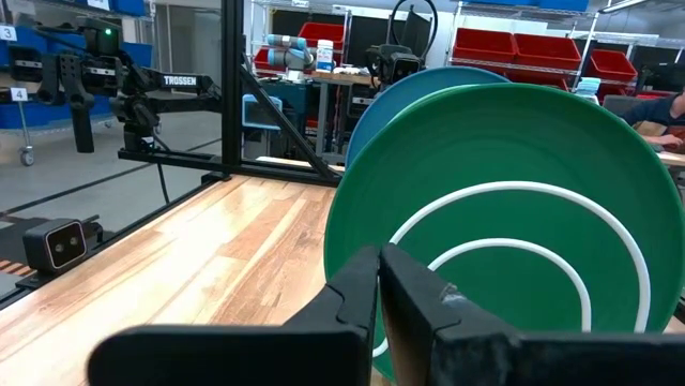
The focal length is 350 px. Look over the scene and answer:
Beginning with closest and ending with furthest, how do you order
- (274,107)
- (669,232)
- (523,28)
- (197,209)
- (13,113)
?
(669,232), (197,209), (274,107), (13,113), (523,28)

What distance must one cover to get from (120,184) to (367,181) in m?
2.93

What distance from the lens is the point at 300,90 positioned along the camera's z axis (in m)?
2.51

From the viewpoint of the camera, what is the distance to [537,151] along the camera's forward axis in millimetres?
245

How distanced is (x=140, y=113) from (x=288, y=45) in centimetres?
193.1

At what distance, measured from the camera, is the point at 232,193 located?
67.3 cm

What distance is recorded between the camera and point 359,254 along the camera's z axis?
0.09 meters

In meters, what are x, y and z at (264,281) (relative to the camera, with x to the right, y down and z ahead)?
(-0.096, 0.104, 0.414)

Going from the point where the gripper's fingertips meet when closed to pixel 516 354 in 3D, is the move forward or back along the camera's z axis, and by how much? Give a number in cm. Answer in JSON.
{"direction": "back", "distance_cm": 7.4}

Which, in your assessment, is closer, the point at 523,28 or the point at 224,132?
the point at 224,132

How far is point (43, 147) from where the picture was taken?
3318mm

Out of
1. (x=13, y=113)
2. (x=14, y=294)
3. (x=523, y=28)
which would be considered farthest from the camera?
(x=523, y=28)

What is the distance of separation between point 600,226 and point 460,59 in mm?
3630

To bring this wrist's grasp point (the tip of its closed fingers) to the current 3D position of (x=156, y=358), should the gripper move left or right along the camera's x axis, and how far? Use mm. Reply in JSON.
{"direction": "left", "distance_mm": 29}

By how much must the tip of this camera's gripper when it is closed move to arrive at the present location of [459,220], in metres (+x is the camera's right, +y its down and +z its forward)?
(0.072, 0.000, 0.138)

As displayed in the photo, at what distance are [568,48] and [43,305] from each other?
4.20 meters

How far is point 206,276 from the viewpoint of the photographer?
0.41 meters

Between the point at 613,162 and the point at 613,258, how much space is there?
0.219 feet

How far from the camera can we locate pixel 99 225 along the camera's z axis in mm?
440

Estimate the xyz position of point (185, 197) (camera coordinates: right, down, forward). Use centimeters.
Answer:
(-28.8, 0.5, 62.3)

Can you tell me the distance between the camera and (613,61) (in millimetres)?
3807

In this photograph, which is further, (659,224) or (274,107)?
(274,107)

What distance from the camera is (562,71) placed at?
10.891ft

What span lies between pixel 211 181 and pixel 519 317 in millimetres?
632

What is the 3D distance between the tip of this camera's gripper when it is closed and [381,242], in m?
0.16

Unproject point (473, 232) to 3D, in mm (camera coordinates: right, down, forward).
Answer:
(93, 27, 248)

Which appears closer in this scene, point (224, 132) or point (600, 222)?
point (600, 222)
